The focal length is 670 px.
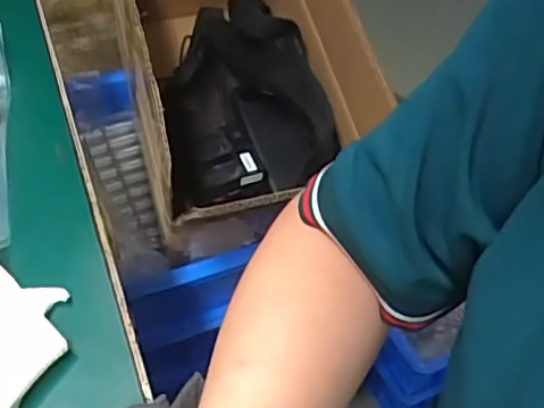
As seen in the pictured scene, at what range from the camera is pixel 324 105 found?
2.102 ft

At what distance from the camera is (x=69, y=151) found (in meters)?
0.37

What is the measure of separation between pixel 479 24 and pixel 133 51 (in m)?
0.33

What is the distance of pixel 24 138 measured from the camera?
0.38 metres

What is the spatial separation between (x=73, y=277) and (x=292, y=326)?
11.6 centimetres

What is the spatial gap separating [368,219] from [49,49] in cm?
23.8

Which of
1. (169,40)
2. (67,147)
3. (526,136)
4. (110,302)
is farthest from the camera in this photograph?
(169,40)

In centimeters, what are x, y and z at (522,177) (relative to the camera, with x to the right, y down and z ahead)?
(9.0, -0.9, 24.0)

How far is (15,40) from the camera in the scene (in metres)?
0.40

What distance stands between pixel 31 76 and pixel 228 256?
0.875 feet

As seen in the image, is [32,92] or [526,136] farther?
[32,92]

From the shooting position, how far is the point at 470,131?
25.0 cm

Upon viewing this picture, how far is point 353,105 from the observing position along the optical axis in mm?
870

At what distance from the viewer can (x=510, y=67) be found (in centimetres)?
23.9

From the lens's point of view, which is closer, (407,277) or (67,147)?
(407,277)

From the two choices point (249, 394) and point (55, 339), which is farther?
point (55, 339)

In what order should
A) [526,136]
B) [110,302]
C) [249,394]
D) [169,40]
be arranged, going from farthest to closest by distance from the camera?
[169,40]
[110,302]
[249,394]
[526,136]

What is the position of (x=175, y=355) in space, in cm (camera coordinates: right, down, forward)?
(-9.6, 15.1, 66.3)

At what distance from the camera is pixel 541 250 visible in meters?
0.23

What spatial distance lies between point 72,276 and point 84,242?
0.02m

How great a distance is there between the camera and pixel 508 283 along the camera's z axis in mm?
243

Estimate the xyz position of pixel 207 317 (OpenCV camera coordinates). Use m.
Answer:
(-0.064, 0.113, 0.659)

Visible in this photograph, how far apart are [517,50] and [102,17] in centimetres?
105.7
